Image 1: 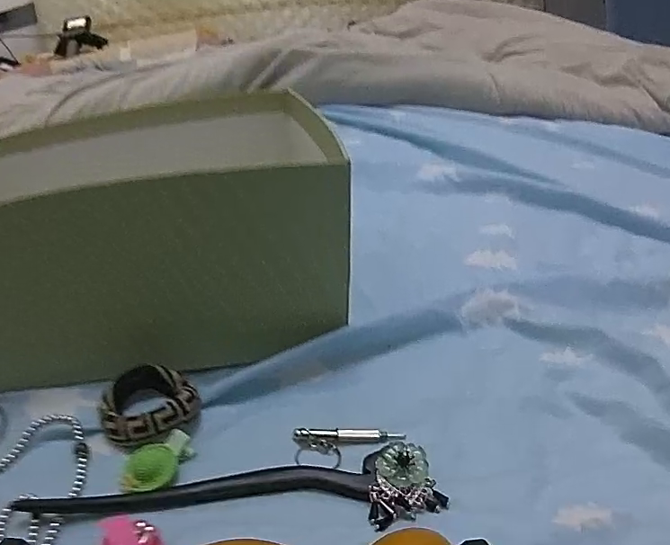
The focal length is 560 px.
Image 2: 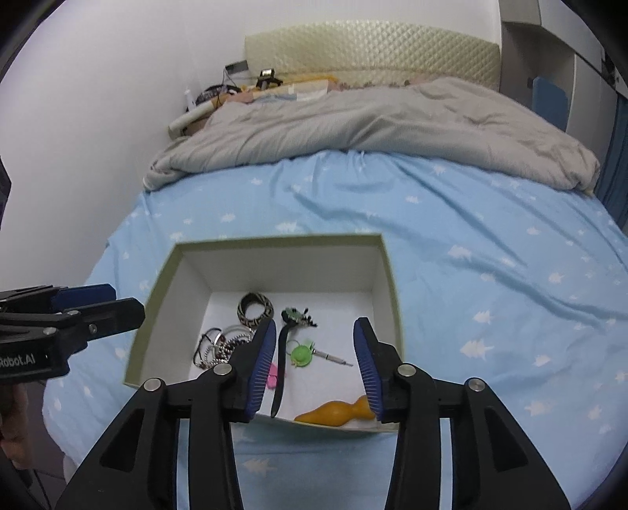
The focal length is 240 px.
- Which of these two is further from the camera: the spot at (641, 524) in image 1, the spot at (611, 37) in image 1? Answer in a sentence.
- Out of the spot at (641, 524) in image 1 and the spot at (611, 37) in image 1, the one further from the camera is the spot at (611, 37) in image 1.
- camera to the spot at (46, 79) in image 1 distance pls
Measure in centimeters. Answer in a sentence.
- The distance between the camera and the spot at (46, 79) in image 1 comes out to 109 cm.
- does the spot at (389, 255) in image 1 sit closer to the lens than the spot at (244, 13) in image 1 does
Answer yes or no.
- Yes
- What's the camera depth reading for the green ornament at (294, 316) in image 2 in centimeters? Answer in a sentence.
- The distance between the lens and the green ornament at (294, 316) in image 2 is 29 cm.
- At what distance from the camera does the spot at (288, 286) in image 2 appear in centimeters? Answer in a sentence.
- Relative to the camera, the spot at (288, 286) in image 2 sits at a depth of 31 cm.
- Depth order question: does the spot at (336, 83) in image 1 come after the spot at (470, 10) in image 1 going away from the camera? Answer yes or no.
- No
